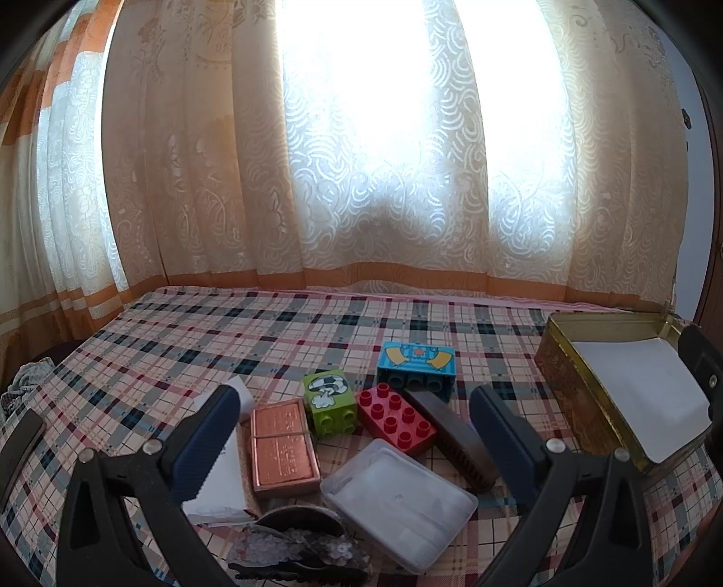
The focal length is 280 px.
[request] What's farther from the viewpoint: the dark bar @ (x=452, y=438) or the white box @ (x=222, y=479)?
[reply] The dark bar.
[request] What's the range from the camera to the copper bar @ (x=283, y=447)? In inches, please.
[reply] 6.3 in.
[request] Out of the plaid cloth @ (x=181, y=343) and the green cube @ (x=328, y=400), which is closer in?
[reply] The green cube.
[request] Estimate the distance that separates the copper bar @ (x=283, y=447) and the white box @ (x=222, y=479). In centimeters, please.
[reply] 4.7 cm.
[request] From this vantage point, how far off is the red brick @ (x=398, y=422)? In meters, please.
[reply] 0.178 m.
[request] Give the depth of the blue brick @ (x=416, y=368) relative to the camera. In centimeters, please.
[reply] 20.8 cm.
